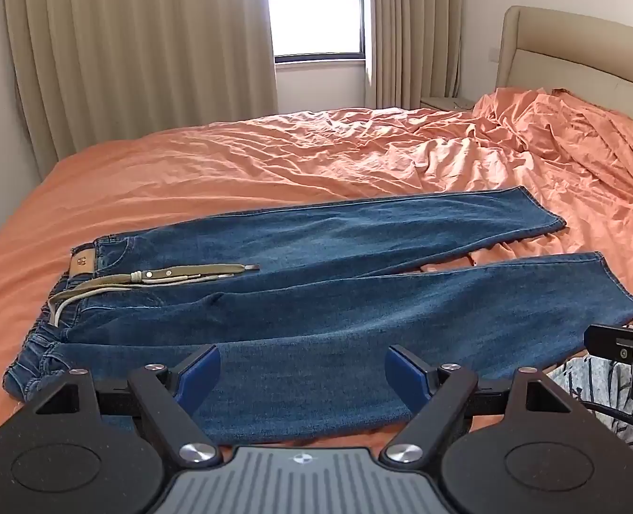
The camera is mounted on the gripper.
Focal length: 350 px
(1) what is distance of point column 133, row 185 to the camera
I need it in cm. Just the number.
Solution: 75.0
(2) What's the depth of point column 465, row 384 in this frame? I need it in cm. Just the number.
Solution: 8.5
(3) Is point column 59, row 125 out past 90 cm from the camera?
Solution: yes
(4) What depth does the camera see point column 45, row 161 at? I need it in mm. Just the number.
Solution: 1392
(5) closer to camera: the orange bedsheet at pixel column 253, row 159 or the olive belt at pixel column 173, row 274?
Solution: olive belt
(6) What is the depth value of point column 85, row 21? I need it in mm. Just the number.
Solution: 1131
